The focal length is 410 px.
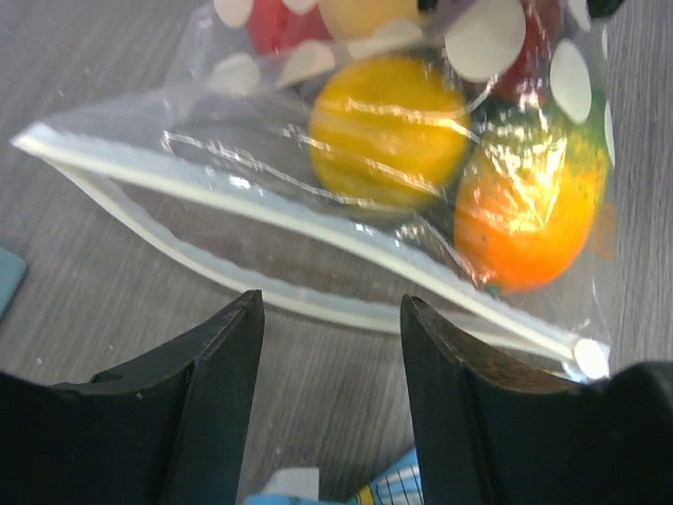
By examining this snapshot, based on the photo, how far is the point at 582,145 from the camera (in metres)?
0.155

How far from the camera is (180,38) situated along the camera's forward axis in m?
0.267

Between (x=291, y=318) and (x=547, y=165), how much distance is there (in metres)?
0.129

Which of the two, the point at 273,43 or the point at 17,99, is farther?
the point at 17,99

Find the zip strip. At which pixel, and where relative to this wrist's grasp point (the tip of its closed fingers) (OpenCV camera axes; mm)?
(263,204), offset (-21, -33, -17)

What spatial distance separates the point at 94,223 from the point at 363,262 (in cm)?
14.8

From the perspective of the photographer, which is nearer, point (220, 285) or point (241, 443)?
point (241, 443)

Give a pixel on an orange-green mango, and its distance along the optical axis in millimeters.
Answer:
(528, 204), 150 millimeters

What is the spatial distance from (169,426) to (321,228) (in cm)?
8.0

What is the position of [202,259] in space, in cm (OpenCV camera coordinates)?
(-7.0, 0.3, 21.4)

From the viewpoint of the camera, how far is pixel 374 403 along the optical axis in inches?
7.44

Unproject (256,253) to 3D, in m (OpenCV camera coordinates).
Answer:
(-0.042, -0.001, 0.215)

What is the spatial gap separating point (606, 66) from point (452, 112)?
164 millimetres

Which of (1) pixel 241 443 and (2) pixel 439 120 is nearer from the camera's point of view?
(1) pixel 241 443

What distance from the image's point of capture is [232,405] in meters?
0.107

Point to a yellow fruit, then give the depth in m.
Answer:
[390, 127], 0.164 m

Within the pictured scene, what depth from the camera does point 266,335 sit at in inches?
7.91

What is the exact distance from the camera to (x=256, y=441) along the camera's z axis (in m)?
0.185

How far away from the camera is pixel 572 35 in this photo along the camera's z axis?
15.2 centimetres

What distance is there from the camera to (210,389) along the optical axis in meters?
0.089
